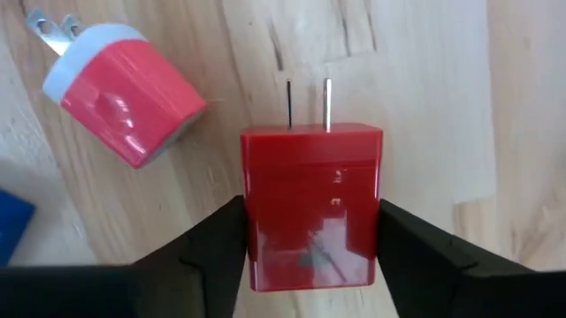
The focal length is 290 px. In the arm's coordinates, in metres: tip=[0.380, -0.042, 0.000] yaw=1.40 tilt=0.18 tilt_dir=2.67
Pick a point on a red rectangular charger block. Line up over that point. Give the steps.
Red rectangular charger block: pixel (311, 199)
Going straight down, the gripper lands at: (311, 209)
Gap right in the image ≈ -0.003 m
Gap up in the image ≈ 0.010 m
Image right, in the arm's axes = (cos(yaw), sin(yaw)) = (cos(1.40), sin(1.40)) = (0.170, 0.985)
Image up, in the arm's axes = (-sin(yaw), cos(yaw)) = (-0.985, 0.170)
Move = gap right × image right + gap up × image up = -0.003 × (0.170, 0.985) + 0.010 × (-0.985, 0.170) = (-0.010, -0.001) m
Goal = tip + move = (0.380, -0.042) + (-0.010, -0.001) = (0.370, -0.043) m
Distance to move = √((-0.010)² + (-0.001)²) = 0.010 m
Lined up before the move (within 0.02 m)? 0.010 < 0.02, so yes
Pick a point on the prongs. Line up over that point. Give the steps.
Prongs: pixel (327, 106)
Going straight down, the gripper lands at: (311, 209)
Gap right in the image ≈ 0.007 m
Gap up in the image ≈ 0.039 m
Image right, in the arm's axes = (cos(yaw), sin(yaw)) = (cos(1.40), sin(1.40)) = (0.170, 0.985)
Image up, in the arm's axes = (-sin(yaw), cos(yaw)) = (-0.985, 0.170)
Move = gap right × image right + gap up × image up = 0.007 × (0.170, 0.985) + 0.039 × (-0.985, 0.170) = (-0.037, 0.014) m
Goal = tip + move = (0.380, -0.042) + (-0.037, 0.014) = (0.343, -0.028) m
Distance to move = √((-0.037)² + 0.014²) = 0.040 m
Lined up before the move (within 0.02 m)? 0.040 ≥ 0.02, so no
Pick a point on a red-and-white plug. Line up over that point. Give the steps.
Red-and-white plug: pixel (119, 92)
Going straight down, the gripper lands at: (311, 209)
Gap right in the image ≈ -0.059 m
Gap up in the image ≈ 0.042 m
Image right, in the arm's axes = (cos(yaw), sin(yaw)) = (cos(1.40), sin(1.40)) = (0.170, 0.985)
Image up, in the arm's axes = (-sin(yaw), cos(yaw)) = (-0.985, 0.170)
Move = gap right × image right + gap up × image up = -0.059 × (0.170, 0.985) + 0.042 × (-0.985, 0.170) = (-0.051, -0.051) m
Goal = tip + move = (0.380, -0.042) + (-0.051, -0.051) = (0.329, -0.093) m
Distance to move = √((-0.051)² + (-0.051)²) = 0.072 m
Lined up before the move (within 0.02 m)? 0.072 ≥ 0.02, so no
